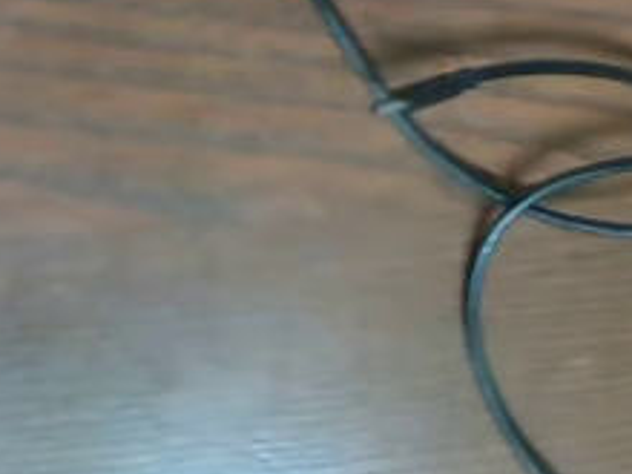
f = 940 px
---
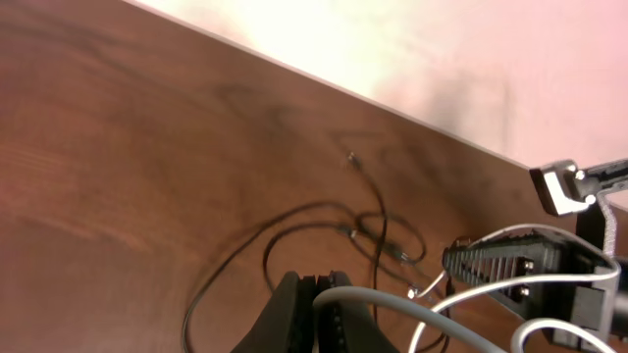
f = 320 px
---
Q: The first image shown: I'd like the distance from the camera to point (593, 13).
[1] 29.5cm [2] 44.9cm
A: [1] 29.5cm
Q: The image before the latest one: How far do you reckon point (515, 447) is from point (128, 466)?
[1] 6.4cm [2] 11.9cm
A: [2] 11.9cm
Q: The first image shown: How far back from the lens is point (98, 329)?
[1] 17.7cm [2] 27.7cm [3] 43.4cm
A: [2] 27.7cm
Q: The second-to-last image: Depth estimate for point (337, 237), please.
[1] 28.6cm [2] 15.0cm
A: [1] 28.6cm
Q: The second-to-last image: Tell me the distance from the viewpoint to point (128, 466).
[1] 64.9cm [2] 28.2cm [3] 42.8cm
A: [2] 28.2cm
